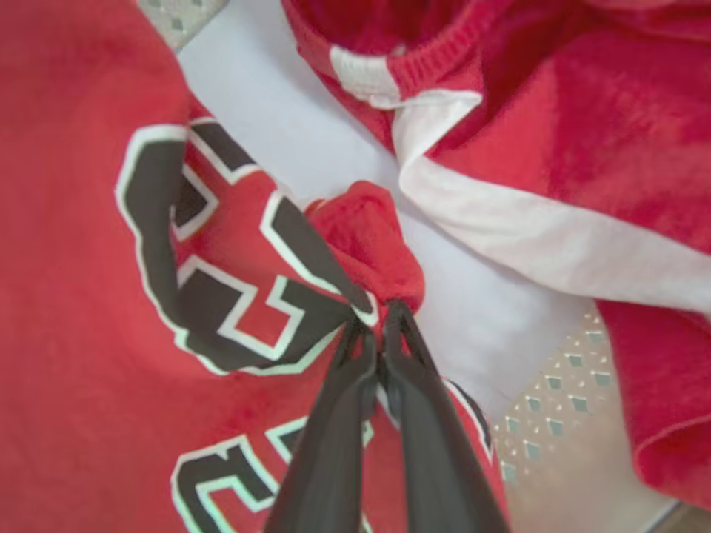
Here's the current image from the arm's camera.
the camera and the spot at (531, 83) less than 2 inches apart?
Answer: no
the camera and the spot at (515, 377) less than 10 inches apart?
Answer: yes
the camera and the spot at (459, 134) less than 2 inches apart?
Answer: no
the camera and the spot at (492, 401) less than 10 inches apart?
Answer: yes
